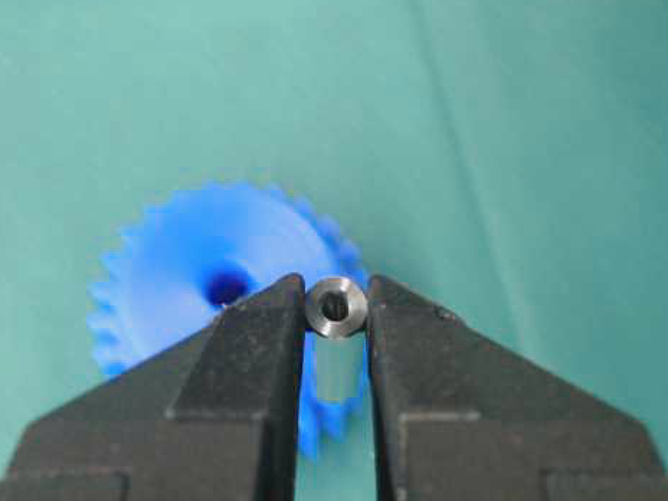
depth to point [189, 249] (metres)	0.254
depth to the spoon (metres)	Not visible
